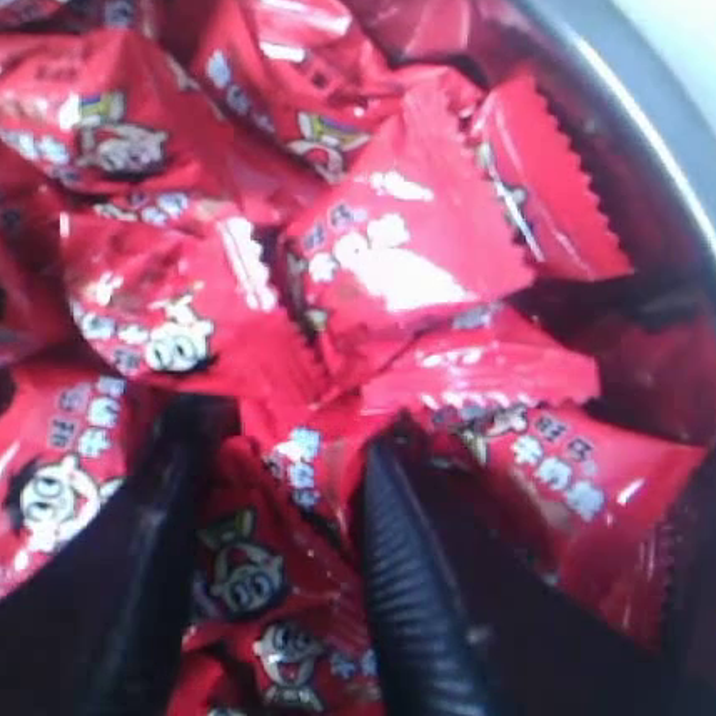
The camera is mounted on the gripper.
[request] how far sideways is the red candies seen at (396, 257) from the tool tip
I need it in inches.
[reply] 0.6 in right.
